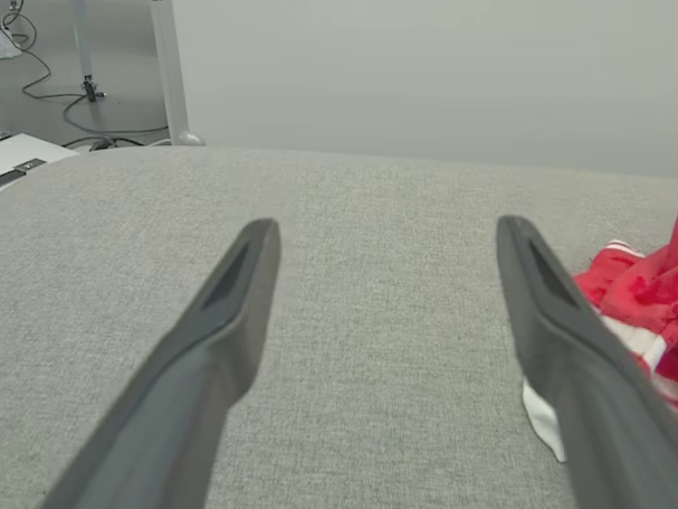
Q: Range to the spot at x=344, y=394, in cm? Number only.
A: 24.6
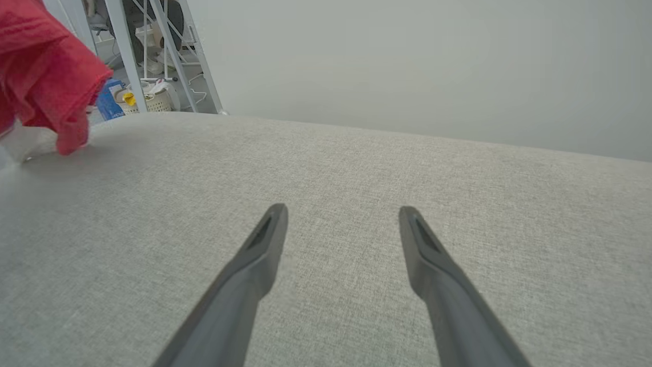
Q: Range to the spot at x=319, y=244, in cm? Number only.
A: 18.9
